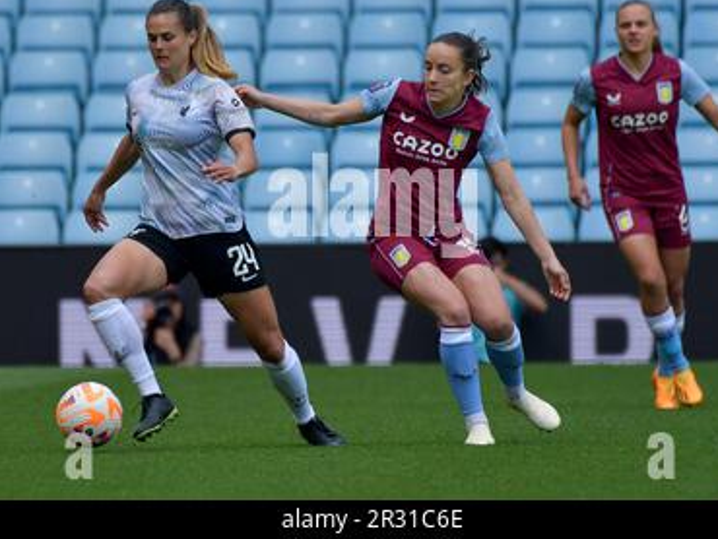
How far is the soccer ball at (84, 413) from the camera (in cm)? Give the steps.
Edge pixels: (54, 413), (123, 413)
Real span ≈ 30.5 cm
Apparent span = 123 - 54 = 69 px
Focal length ≈ 2180 px
Depth = focal length × real span / apparent span = 2180 × 30.5 / 69 = 963.6 cm
